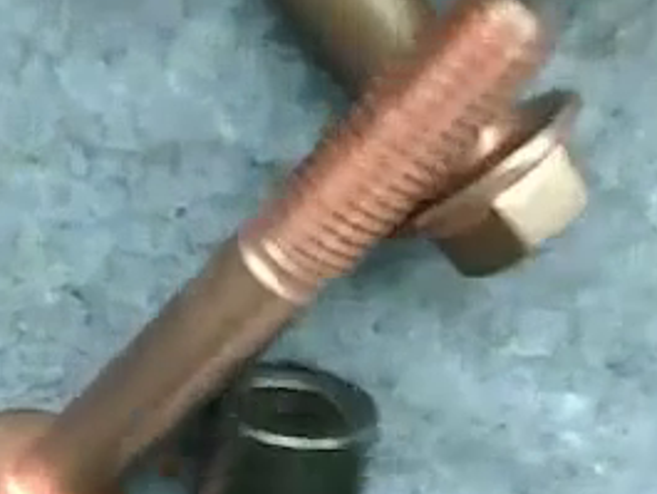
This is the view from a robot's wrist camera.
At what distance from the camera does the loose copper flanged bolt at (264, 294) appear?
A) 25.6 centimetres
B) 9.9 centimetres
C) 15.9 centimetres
B) 9.9 centimetres
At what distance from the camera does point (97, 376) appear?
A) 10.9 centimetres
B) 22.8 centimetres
A) 10.9 centimetres
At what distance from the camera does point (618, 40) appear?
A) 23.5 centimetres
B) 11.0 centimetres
B) 11.0 centimetres
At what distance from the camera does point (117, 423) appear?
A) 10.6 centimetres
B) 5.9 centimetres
A) 10.6 centimetres
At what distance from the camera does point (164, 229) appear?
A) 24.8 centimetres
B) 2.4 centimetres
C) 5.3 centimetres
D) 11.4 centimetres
D) 11.4 centimetres
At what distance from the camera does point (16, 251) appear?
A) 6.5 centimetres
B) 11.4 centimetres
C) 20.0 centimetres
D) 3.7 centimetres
B) 11.4 centimetres
